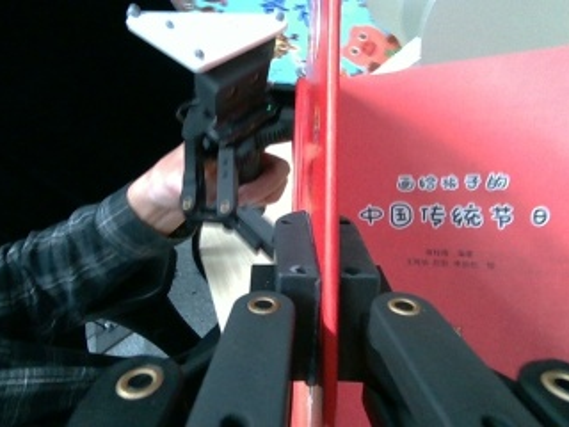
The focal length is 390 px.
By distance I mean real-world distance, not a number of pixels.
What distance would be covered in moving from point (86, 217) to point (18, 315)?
0.13 meters

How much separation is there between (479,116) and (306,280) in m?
0.17

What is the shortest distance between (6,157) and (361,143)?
1258 mm

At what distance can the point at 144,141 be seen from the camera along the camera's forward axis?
1.25 m

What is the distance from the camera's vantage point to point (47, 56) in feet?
3.30

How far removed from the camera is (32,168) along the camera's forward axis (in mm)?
1164

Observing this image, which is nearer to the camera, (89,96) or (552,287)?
(552,287)

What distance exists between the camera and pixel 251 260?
0.43 meters

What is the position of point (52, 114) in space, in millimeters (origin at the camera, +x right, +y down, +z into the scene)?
(-675, -287, 1097)

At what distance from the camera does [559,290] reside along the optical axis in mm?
185

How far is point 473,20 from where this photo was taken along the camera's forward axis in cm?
28.9

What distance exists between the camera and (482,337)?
0.19m

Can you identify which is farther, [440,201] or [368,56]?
[368,56]

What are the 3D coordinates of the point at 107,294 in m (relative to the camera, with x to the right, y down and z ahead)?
(-0.212, 0.097, 0.456)

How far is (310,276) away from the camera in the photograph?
77 millimetres

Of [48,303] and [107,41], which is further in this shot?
[107,41]

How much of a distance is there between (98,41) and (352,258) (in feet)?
3.89
